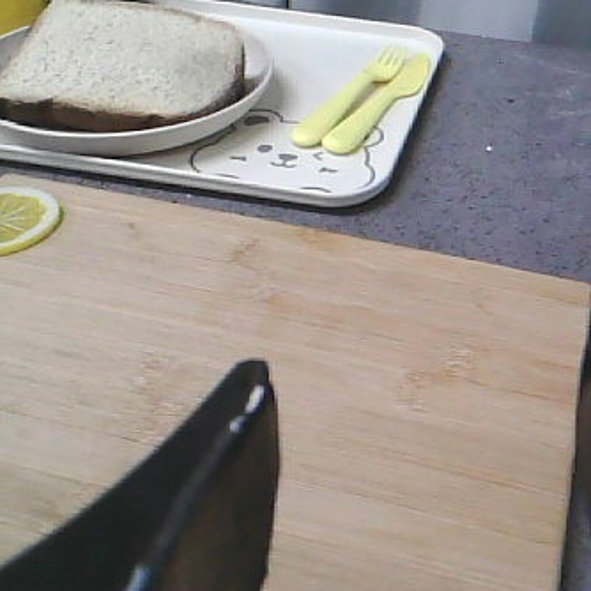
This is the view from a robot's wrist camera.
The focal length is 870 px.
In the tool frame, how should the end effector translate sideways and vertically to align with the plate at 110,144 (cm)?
Left 18.4 cm / down 8.9 cm

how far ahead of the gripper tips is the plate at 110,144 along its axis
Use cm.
Approx. 38.1 cm

